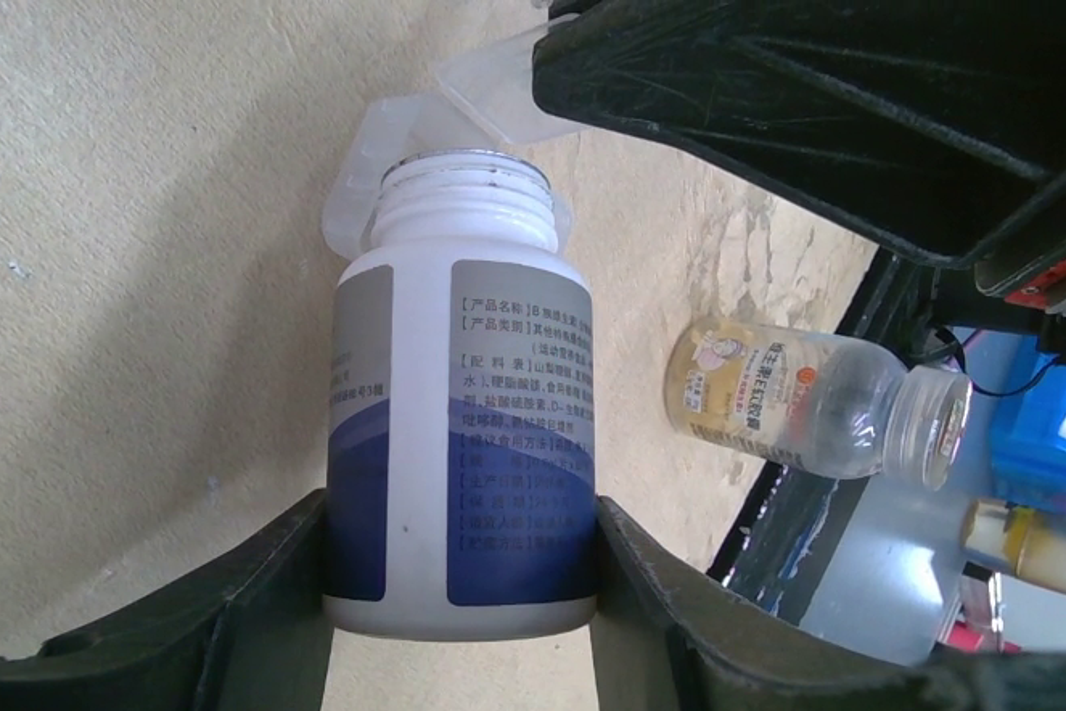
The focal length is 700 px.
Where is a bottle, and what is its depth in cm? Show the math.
Pixel: (804, 398)
Edge pixels: (795, 465), (834, 334)
Size in the image = √((834 − 795)² + (465 − 334)²) = 137 px
True size ≈ 4.8 cm
Distance = focal length × true size / size in the image = 700 × 4.8 / 137 = 24.5 cm
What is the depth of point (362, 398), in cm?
11.6
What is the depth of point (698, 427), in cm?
27.0
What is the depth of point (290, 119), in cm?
14.9
